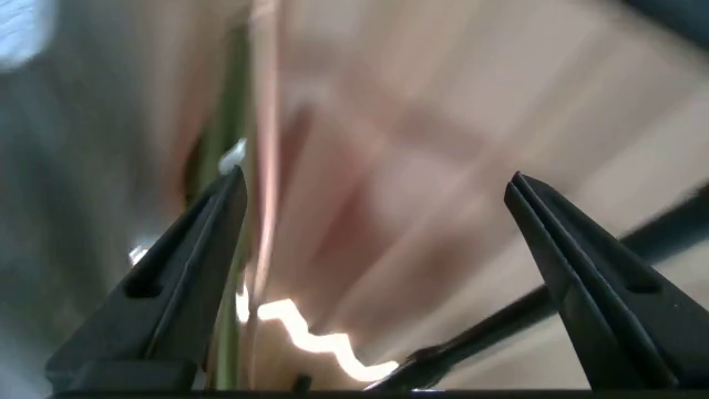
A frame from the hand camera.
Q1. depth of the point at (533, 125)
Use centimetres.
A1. around 44.1 centimetres

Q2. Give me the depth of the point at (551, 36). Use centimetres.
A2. around 36.5 centimetres

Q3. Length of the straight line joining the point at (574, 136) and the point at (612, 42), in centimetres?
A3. around 11.4 centimetres

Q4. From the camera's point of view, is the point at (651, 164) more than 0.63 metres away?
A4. no

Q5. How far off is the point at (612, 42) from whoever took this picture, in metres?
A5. around 0.345 metres

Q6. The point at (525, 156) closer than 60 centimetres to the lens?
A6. yes

